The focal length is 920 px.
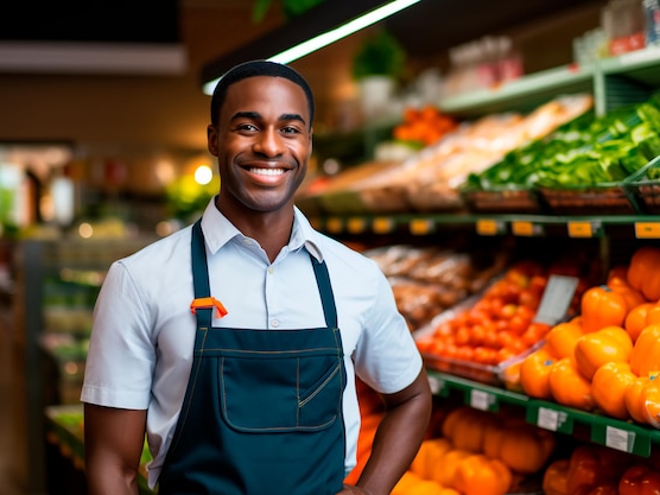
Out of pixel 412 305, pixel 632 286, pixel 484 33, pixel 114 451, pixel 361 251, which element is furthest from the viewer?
pixel 484 33

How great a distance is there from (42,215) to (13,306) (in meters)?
5.61

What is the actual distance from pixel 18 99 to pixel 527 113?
7.22 meters

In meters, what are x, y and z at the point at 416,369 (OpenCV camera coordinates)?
(0.21, 0.30, 2.26)

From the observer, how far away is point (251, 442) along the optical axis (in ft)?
6.15

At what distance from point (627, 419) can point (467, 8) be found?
13.8ft

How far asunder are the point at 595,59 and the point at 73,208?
26.4ft

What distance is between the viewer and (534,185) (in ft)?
10.6

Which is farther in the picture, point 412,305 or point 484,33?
point 484,33

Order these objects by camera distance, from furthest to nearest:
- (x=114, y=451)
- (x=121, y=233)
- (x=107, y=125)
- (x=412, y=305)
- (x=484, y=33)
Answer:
(x=107, y=125)
(x=121, y=233)
(x=484, y=33)
(x=412, y=305)
(x=114, y=451)

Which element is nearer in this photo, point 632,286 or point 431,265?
point 632,286

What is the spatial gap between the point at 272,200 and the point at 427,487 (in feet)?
5.67

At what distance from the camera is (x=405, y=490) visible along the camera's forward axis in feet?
11.0

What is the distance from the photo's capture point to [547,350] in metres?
3.05

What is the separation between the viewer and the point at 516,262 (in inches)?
151

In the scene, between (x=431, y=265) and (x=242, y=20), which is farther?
(x=242, y=20)

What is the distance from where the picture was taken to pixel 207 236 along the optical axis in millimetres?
1978

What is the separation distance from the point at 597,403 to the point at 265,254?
1.20m

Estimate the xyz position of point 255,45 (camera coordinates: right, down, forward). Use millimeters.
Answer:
(-271, -736, 3343)

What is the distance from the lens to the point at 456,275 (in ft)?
13.4

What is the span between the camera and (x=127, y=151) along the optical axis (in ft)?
34.5

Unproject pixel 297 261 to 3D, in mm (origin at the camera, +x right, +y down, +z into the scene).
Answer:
(-73, 32, 2053)

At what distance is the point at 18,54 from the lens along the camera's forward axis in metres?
9.66
